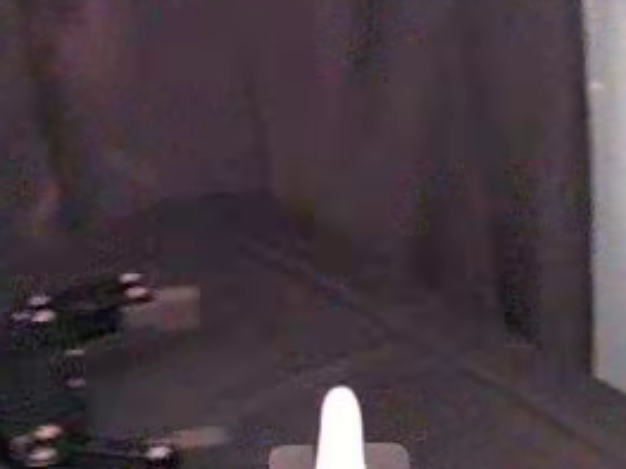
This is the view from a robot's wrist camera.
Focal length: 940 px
Question: distance from camera to point (x=496, y=86)? A rough figure will do. Don't use digits.
Answer: eighty-six centimetres

Question: How much distance lies between point (x=496, y=86) and point (x=15, y=108), point to point? A rough figure will do. Don't use digits.
Answer: forty-three centimetres

Question: Is it point (x=215, y=363) or point (x=15, y=108) that's closer to the camera?
Answer: point (x=215, y=363)

Question: Measure how far point (x=215, y=363) and point (x=401, y=379) are from each other. A rough figure will do. Don't use digits.
Answer: twelve centimetres

